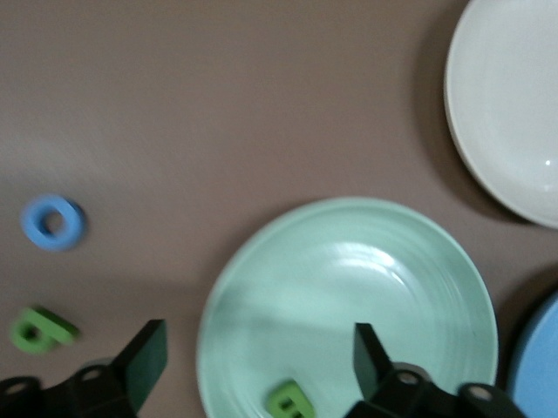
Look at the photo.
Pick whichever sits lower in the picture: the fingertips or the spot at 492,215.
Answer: the fingertips
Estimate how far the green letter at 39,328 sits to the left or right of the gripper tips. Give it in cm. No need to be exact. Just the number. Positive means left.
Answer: 14
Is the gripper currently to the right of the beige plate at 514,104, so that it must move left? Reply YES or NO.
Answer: NO
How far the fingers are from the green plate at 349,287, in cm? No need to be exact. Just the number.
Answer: 9
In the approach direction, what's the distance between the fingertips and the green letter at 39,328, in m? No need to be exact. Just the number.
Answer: 0.04
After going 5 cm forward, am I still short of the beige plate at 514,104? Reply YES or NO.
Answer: YES
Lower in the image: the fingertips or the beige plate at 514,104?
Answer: the fingertips
